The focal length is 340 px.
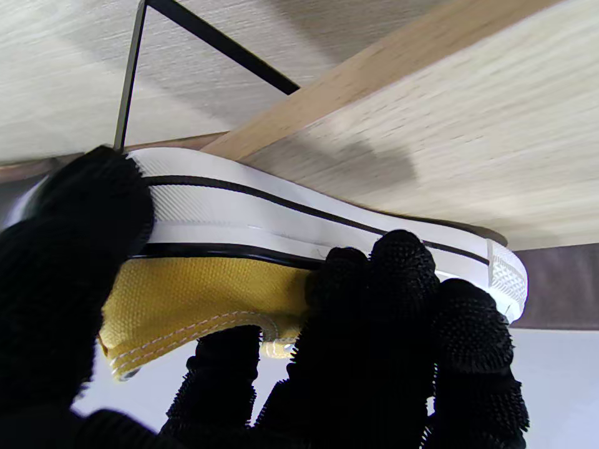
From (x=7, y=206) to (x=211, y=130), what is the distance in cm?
35.6

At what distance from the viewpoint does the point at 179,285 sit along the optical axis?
96mm

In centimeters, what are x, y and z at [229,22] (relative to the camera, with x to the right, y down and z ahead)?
(-5.0, -14.4, 24.7)

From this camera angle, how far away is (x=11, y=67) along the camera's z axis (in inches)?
11.74

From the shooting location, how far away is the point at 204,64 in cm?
29.1

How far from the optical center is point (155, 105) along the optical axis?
350 mm

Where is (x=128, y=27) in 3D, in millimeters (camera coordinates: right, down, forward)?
(-128, -147, 253)

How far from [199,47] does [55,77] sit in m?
0.156

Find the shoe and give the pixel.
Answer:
(241, 206)

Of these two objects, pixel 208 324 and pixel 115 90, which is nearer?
pixel 208 324

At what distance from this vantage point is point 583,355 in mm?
253

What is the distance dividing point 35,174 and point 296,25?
459 millimetres

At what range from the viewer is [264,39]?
26.3 centimetres

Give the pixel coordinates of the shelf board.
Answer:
[515,125]

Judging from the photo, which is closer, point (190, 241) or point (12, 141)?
point (190, 241)

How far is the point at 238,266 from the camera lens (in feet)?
0.345

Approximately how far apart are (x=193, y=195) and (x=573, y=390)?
301 millimetres

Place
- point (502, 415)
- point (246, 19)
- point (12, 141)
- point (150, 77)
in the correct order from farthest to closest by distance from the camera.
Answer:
point (12, 141) > point (150, 77) > point (246, 19) > point (502, 415)

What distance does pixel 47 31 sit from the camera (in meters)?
0.257
